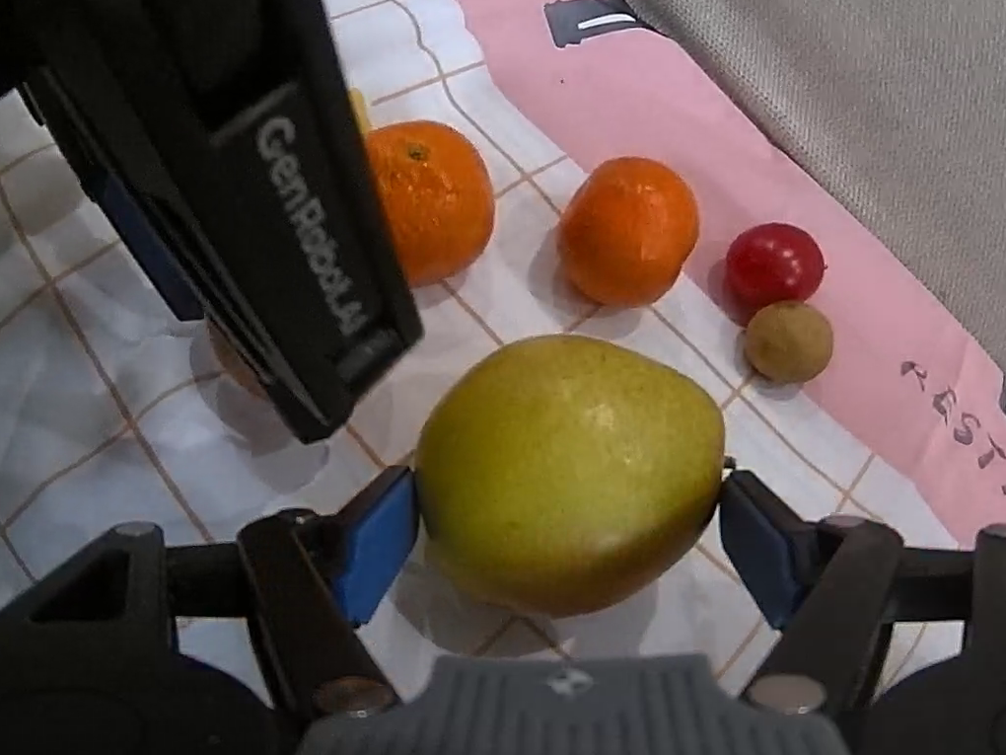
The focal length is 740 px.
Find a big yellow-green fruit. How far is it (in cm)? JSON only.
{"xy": [569, 465], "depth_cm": 12.2}
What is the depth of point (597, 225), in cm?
20.3
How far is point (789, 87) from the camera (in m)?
0.323
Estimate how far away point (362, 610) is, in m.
0.101
